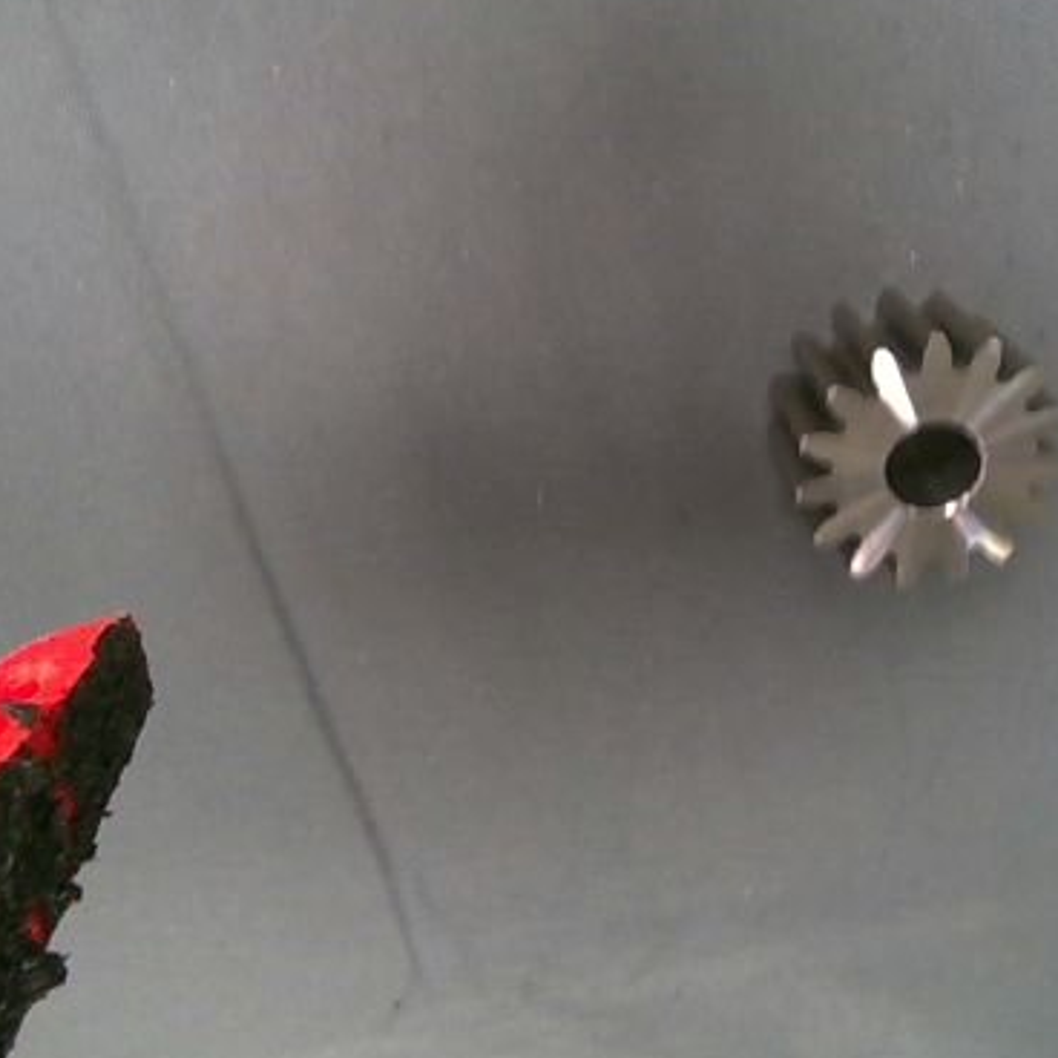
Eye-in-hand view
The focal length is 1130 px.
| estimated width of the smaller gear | 4.1 cm |
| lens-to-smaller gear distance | 16.9 cm |
